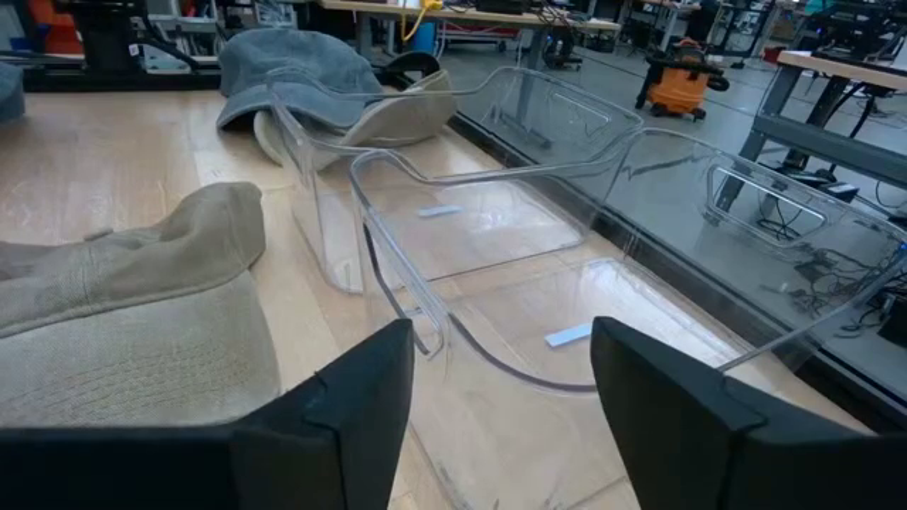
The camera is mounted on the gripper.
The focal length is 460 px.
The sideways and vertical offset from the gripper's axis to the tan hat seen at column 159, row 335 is 16.3 centimetres to the left and 6.3 centimetres down.
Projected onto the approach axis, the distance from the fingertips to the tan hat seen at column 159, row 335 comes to 10.8 centimetres.
